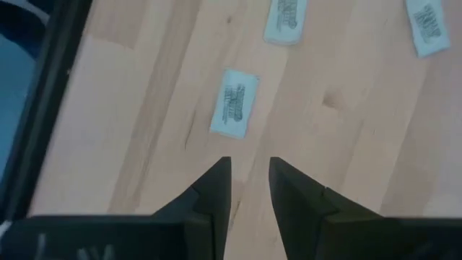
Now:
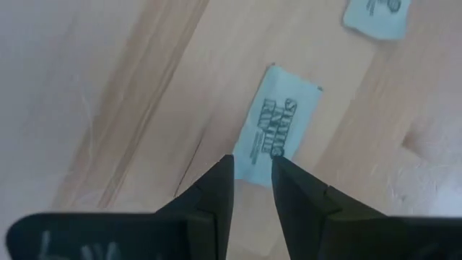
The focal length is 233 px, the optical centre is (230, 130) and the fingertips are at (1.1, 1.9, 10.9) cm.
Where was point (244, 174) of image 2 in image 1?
[220, 129]
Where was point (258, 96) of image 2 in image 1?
[222, 86]
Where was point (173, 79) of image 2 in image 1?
[176, 86]
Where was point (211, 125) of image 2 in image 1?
[198, 106]
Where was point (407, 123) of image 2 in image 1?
[321, 90]
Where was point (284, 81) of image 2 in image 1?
[235, 76]
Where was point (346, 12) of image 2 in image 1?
[265, 32]
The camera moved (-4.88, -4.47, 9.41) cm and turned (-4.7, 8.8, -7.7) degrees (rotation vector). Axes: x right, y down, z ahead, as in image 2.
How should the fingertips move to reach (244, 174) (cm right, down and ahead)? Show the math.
In image 1: (220, 129)
Lens distortion: small
Corrected for the turn = (220, 129) rotated by (4.7, -8.8, 7.7) degrees = (185, 106)
Shift in y = 106 - 174 = -68 px
Pixels from centre = 106 - 130 = -24 px
Depth = (focal length * move down - pixels from centre * move ahead) / shift = (233 * (-4.47) - (-24) * 9.41) / (-68) = (-1041.51 - (-225.84)) / (-68) = -815.67 / (-68) = 12.0 cm
Right of the camera = (x - centre x) * depth / focal length = (244 - 230) * 12.0 / 233 = 0.7 cm
Down from the camera = (y - centre y) * depth / focal length = (174 - 130) * 12.0 / 233 = 2.3 cm
Offset = (right, down, depth) - fingertips = (0.7, 2.3, 12.0) - (1.1, 1.9, 10.9) = (-0.4, 0.4, 1.1) cm
Would the fingertips close on that exact spot? maybe
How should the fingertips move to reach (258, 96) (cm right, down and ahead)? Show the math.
In image 1: (222, 86)
Lens distortion: small
Corrected for the turn = (222, 86) rotated by (4.7, -8.8, 7.7) degrees = (193, 62)
Shift in x = 193 - 258 = -65 px
Pixels from centre = 193 - 230 = -37 px
Depth = (focal length * move right - pixels from centre * move ahead) / shift = (233 * (-4.88) - (-37) * 9.41) / (-65) = (-1137.04 - (-348.17)) / (-65) = -788.87 / (-65) = 12.1 cm
Right of the camera = (x - centre x) * depth / focal length = (258 - 230) * 12.1 / 233 = 1.5 cm
Down from the camera = (y - centre y) * depth / focal length = (96 - 130) * 12.1 / 233 = -1.8 cm
Offset = (right, down, depth) - fingertips = (1.5, -1.8, 12.1) - (1.1, 1.9, 10.9) = (0.4, -3.7, 1.2) cm
Would the fingertips close on that exact spot? no
